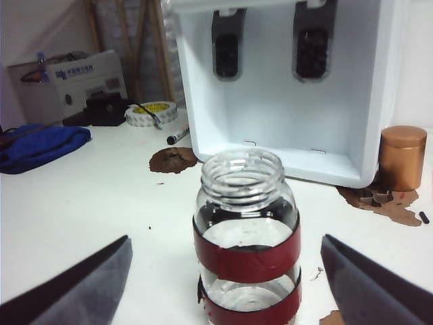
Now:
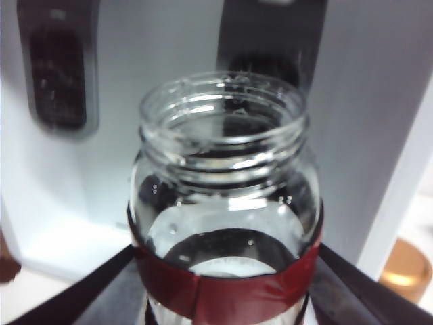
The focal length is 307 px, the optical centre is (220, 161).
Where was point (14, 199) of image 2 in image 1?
[198, 124]
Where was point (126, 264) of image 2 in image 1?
on the gripper
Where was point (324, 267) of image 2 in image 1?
on the gripper
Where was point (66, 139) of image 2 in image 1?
[228, 83]
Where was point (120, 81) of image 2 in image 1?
[250, 53]
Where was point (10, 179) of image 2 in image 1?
[197, 113]
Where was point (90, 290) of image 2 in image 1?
on the gripper
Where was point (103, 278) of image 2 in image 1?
on the gripper
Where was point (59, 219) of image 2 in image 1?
[215, 141]
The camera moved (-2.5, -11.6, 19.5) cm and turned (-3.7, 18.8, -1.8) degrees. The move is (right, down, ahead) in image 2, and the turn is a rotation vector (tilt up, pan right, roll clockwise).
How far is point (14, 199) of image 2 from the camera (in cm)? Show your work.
Same point in image 1: (198, 124)
Lens distortion: small
Corrected for the turn = (198, 124) rotated by (3.7, -18.8, 1.8) degrees = (91, 97)
Parallax in y = 97 − 199 = -102 px
Pixels from centre = 97 − 161 = -64 px
Depth = (focal length × move down − pixels from centre × move ahead) ÷ parallax = (307 × (-11.6) − (-64) × 19.5) ÷ (-102) = (-3561.2 − (-1248)) ÷ (-102) = -2313.2 ÷ (-102) = 22.7 cm
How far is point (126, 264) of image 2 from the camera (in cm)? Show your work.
Same point in image 1: it moves with the camera, so can't triangulate
Depth ≈ 9.2 cm
